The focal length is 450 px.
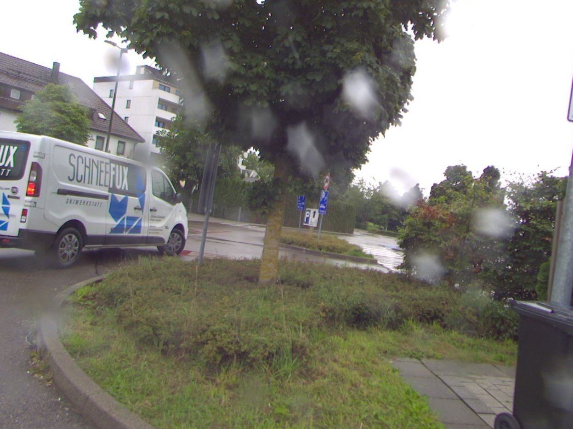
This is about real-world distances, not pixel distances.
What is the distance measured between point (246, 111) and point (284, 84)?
2.57 ft

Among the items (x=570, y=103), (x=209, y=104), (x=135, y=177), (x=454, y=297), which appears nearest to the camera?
(x=570, y=103)

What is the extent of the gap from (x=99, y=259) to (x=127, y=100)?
76.1 m

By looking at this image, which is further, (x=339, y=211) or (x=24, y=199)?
(x=339, y=211)

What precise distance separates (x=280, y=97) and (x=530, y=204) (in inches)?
191

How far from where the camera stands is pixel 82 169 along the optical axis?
25.3 feet

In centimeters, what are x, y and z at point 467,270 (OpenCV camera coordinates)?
(336, 101, 817)

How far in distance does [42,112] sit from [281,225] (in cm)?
2513

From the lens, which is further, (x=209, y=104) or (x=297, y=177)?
(x=297, y=177)

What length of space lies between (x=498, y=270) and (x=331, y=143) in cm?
400

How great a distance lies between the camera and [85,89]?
5446cm

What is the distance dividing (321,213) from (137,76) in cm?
6852

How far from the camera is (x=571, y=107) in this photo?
4252 millimetres

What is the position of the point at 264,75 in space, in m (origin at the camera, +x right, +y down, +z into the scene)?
(-0.21, -1.35, 4.60)

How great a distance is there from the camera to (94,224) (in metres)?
8.08

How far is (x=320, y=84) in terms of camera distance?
15.1 ft

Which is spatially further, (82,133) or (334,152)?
(82,133)

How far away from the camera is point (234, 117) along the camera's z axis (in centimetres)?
543

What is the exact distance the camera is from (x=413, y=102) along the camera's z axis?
620 centimetres

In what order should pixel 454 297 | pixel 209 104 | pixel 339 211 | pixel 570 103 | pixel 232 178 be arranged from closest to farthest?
1. pixel 570 103
2. pixel 209 104
3. pixel 454 297
4. pixel 232 178
5. pixel 339 211

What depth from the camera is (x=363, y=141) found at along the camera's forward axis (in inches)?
219

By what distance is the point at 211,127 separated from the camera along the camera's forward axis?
232 inches

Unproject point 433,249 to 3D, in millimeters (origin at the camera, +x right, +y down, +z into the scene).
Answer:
(2816, 651, 8463)
